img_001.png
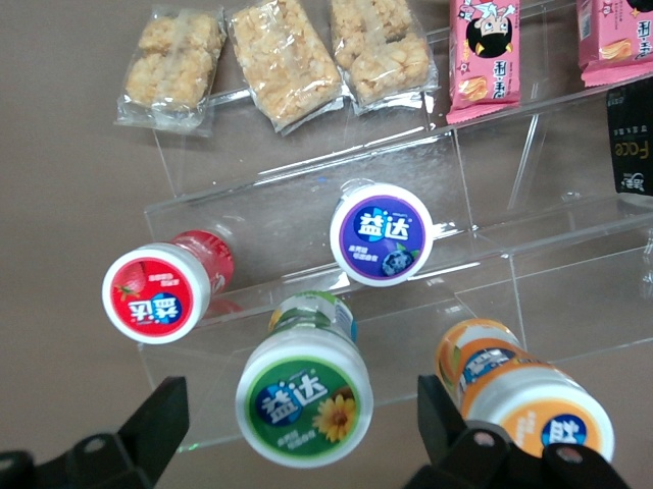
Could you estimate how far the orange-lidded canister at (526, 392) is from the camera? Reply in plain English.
Somewhere near 15.7 cm.
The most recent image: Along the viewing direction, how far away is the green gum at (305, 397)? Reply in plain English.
It's 15.5 cm away.
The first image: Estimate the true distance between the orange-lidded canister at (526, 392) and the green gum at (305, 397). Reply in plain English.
About 8.8 cm.
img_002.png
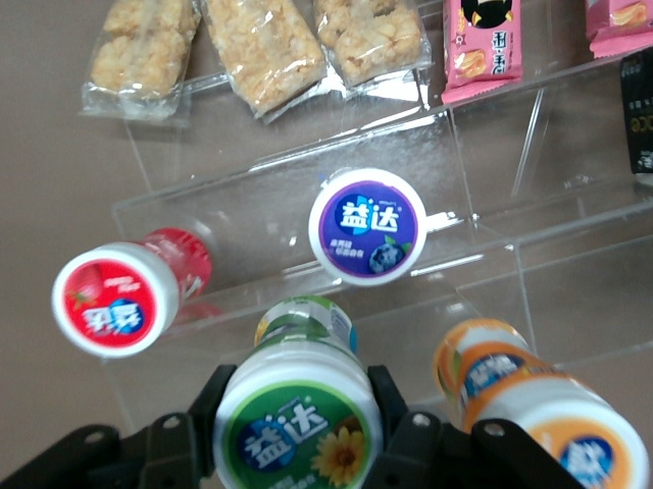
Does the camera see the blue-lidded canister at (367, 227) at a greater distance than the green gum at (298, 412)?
yep
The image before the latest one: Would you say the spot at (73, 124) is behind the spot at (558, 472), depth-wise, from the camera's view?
yep
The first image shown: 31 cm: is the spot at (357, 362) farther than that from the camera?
nope
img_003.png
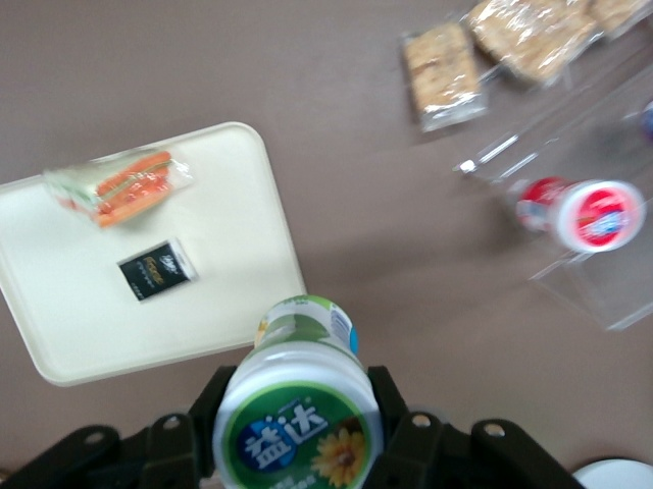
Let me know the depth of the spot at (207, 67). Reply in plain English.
Somewhere near 44.4 cm.
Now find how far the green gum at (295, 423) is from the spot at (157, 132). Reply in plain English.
I get 43.8 cm.
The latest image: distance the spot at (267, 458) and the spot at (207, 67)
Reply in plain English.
Close to 43.8 cm.
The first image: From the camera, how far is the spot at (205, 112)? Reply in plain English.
It's about 36.0 cm away.
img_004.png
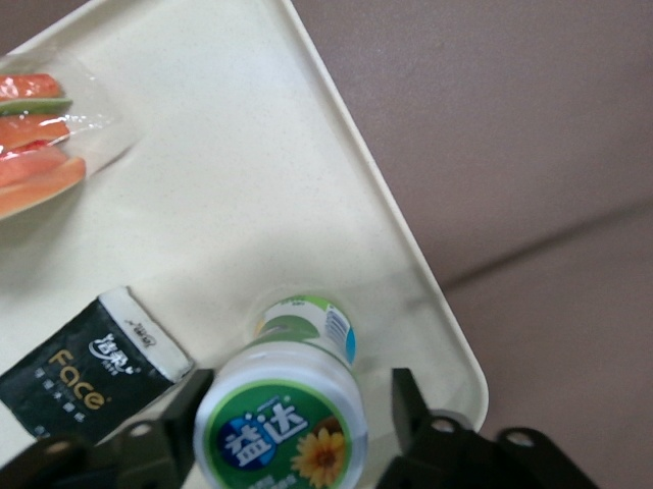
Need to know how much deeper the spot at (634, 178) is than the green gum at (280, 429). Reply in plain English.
7.3 cm more distance.
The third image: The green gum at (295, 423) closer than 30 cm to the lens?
yep
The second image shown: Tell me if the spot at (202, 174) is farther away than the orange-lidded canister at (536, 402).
yep
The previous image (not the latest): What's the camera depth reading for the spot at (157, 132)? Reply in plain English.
Its depth is about 46.2 cm.
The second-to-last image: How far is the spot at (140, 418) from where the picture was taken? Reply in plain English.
It's roughly 54.5 cm from the lens.
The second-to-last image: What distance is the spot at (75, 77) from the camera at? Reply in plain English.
Around 45.3 cm.
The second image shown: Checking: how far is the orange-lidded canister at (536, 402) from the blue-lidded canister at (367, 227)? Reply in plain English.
About 9.4 cm apart.
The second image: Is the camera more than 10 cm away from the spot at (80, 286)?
yep
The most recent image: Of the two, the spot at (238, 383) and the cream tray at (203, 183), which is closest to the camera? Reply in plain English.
The spot at (238, 383) is closer to the camera.
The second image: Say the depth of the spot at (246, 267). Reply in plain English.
About 35.8 cm from the camera.
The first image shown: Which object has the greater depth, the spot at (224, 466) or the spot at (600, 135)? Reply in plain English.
The spot at (224, 466) is the more distant one.
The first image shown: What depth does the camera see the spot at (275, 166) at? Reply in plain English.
About 36.8 cm from the camera.
